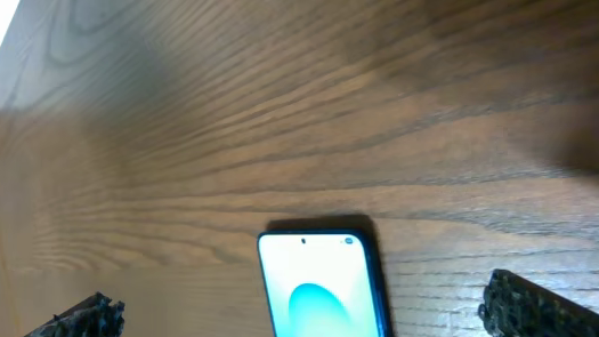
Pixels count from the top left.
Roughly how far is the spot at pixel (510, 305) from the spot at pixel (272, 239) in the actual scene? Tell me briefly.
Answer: Approximately 13.8 centimeters.
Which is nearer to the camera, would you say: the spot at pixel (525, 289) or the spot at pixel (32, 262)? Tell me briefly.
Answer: That would be the spot at pixel (525, 289).
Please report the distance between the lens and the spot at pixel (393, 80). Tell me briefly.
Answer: Approximately 16.1 centimeters.
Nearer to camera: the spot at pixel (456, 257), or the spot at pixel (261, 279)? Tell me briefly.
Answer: the spot at pixel (456, 257)
